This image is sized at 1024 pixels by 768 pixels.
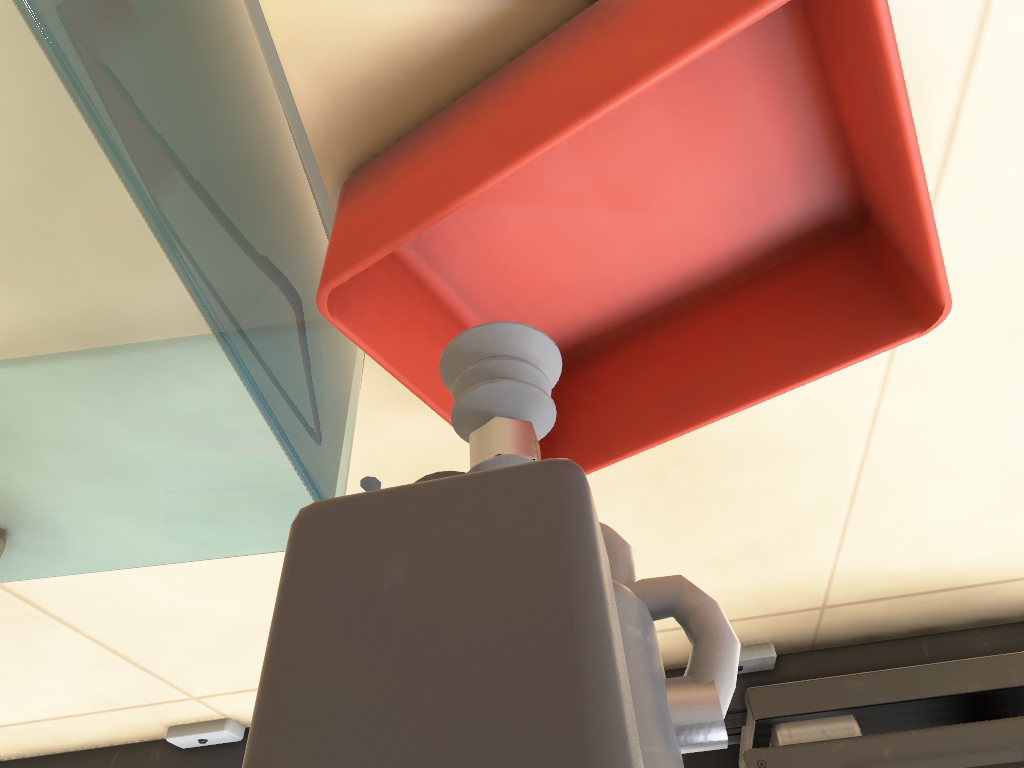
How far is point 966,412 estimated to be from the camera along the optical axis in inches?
12.93

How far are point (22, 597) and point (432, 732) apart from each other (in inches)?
18.73

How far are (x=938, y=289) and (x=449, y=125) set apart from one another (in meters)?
0.147

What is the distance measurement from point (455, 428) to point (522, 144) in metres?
0.073

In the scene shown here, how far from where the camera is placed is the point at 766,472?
0.356m

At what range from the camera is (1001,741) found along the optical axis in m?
0.441

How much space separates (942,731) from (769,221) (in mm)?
415

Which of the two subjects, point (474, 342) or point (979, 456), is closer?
point (474, 342)

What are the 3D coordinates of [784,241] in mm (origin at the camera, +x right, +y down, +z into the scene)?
(100, -52, 244)

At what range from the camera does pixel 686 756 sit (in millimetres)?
684

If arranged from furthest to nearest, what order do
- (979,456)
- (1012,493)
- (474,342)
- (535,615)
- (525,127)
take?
(1012,493), (979,456), (525,127), (474,342), (535,615)

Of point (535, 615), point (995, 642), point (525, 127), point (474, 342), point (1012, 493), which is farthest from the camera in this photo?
point (995, 642)

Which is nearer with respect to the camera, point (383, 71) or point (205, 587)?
point (383, 71)

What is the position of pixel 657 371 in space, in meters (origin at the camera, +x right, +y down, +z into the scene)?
(0.055, -0.005, 0.252)

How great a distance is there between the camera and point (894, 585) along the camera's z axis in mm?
465

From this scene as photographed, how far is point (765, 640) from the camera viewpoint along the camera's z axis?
52.4 cm

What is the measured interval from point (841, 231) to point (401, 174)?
0.517 ft

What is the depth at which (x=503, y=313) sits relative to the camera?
26.2 cm

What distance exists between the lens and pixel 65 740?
23.77 inches

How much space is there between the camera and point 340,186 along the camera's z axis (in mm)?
222

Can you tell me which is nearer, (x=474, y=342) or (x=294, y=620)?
(x=294, y=620)

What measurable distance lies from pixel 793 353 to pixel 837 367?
15mm

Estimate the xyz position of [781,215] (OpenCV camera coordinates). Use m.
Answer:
(0.095, -0.060, 0.236)
